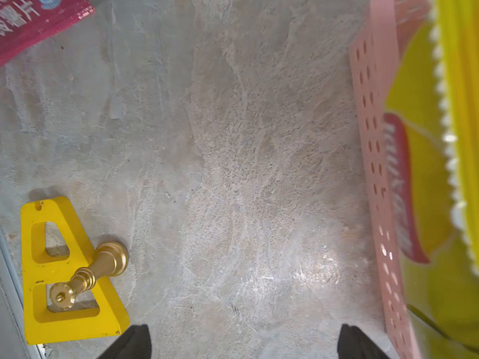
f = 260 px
Q: To close up the packing gap between the gripper and the gold knob, which direction should the gold knob be pushed, as seen from the camera, right or left?
a) right
b) left
A: a
Q: Suppose a half-photo thumbnail must include the gold knob. Which half, right or left, should it show?
a) right
b) left
A: b
Q: In a 1x2 grid whose cells are indexed by decreasing x, which cell contains the pink basket located at (387, 41), column 0 or column 1?
a) column 1
b) column 0
A: b
Q: For someone facing the lens head-on, which arm, left or right, could reach the pink basket located at (387, 41) without crossing their body?
a) right
b) left
A: b
